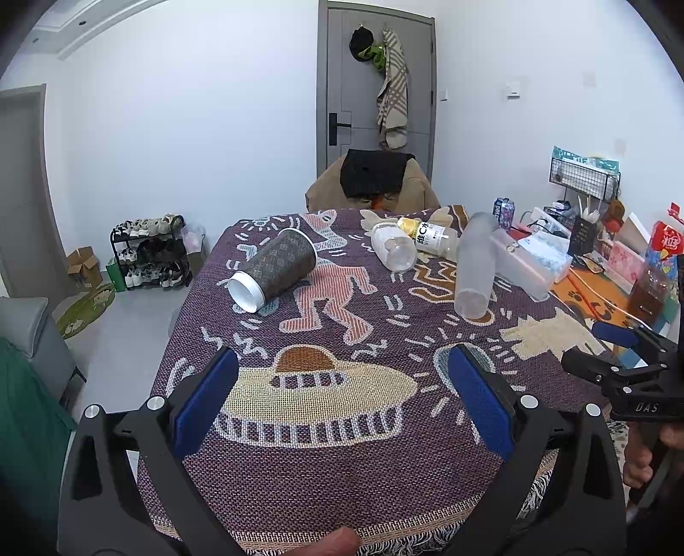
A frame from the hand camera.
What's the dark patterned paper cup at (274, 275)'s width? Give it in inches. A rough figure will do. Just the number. 3
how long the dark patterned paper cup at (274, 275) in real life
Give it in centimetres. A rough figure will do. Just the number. 15
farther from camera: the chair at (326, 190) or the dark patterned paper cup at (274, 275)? chair
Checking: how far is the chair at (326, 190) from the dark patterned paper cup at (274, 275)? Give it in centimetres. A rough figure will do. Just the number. 88
